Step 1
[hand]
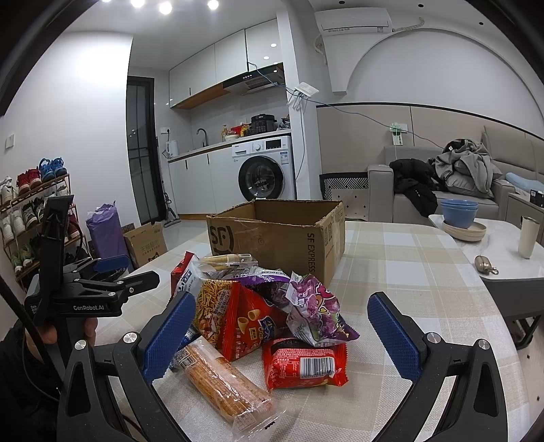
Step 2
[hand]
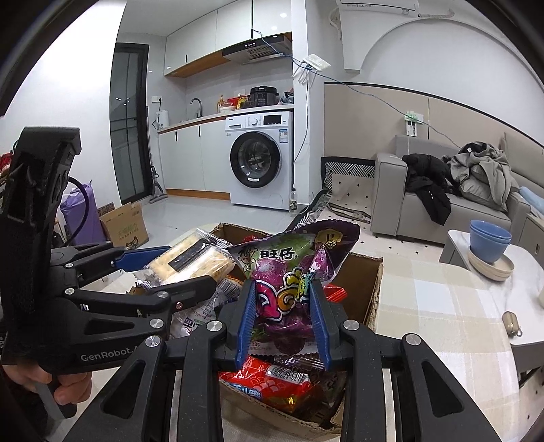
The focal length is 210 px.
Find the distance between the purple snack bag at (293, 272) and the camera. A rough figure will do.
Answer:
About 13cm.
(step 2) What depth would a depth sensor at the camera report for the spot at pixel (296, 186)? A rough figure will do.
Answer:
About 196cm.
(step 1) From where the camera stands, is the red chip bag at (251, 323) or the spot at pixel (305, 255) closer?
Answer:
The red chip bag at (251, 323).
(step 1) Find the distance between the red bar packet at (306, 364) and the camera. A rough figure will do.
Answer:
About 17cm.
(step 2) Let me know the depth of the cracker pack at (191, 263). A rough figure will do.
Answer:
About 17cm.
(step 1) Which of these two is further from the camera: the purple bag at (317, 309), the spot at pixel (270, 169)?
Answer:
The spot at pixel (270, 169).
